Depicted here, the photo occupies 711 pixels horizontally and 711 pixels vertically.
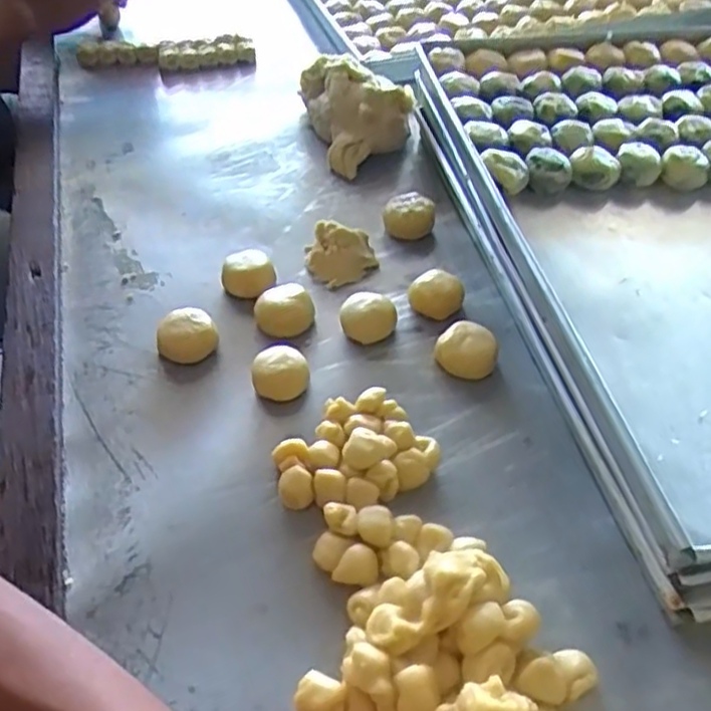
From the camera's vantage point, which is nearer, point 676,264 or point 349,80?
point 676,264

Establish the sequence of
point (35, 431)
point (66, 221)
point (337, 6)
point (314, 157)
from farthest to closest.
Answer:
1. point (337, 6)
2. point (314, 157)
3. point (66, 221)
4. point (35, 431)

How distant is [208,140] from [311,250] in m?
0.207

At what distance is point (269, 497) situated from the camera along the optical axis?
408 millimetres

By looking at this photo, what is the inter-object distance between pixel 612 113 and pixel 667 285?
0.187 metres

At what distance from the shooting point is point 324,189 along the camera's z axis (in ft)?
2.040

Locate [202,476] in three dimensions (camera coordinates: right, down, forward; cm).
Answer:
(-9.1, 7.2, 42.0)

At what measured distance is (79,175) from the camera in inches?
24.52

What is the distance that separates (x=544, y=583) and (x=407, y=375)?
0.521 ft

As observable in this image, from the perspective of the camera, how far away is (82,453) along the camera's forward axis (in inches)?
17.03

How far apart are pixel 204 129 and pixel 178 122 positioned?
0.025 metres

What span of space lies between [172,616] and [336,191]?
38.4 centimetres

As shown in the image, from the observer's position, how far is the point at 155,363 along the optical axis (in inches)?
18.90

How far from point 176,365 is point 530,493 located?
24.4 cm

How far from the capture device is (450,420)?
1.480 ft

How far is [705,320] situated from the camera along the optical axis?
1.529 feet

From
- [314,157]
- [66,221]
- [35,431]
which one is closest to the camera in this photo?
[35,431]

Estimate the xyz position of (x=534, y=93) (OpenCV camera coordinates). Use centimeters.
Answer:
(15.3, -22.3, 60.6)

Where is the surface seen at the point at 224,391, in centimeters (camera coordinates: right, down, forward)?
(-8.6, 2.3, 46.6)

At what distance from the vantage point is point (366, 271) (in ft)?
1.785

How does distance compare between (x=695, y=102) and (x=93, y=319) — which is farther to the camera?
(x=695, y=102)

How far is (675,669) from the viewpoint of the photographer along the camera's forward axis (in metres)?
0.348

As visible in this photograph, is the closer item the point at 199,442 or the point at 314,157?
the point at 199,442
